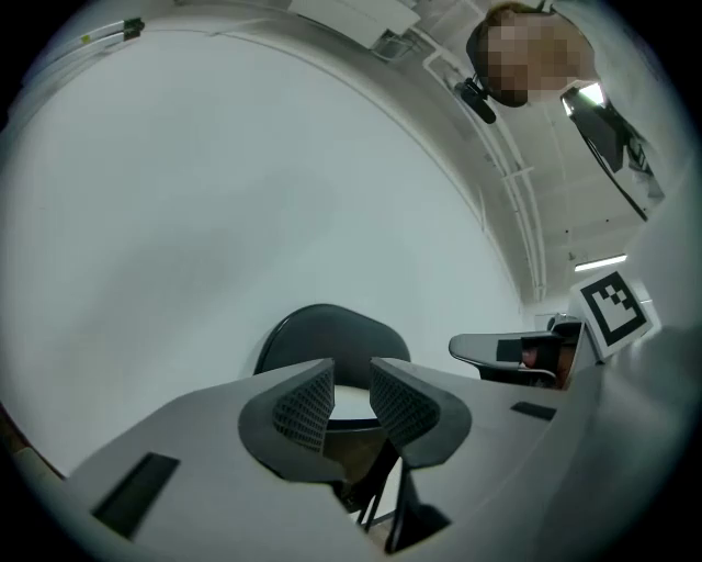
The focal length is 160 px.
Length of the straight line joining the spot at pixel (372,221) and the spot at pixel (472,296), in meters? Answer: 0.824 meters.
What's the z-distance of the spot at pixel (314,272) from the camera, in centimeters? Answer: 36.9 centimeters.
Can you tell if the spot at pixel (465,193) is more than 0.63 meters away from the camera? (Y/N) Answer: Y.
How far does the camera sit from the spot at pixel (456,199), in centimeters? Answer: 100.3 centimeters.
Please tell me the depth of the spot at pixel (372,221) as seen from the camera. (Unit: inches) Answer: 19.6 inches.
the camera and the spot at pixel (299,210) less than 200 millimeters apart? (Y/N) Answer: N.
